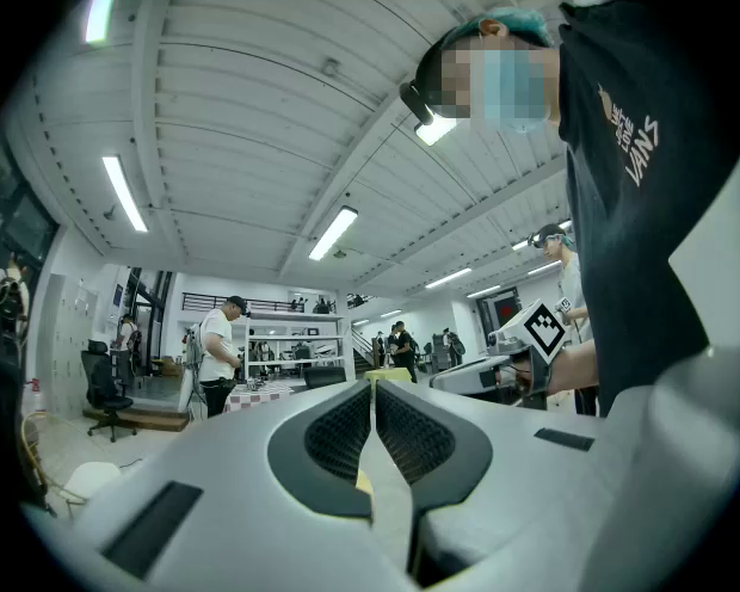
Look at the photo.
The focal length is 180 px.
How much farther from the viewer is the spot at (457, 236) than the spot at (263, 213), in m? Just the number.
1.00
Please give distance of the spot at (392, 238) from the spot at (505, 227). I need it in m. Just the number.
2.16
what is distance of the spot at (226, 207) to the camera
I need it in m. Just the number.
1.80
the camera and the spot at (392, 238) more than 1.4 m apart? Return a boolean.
true
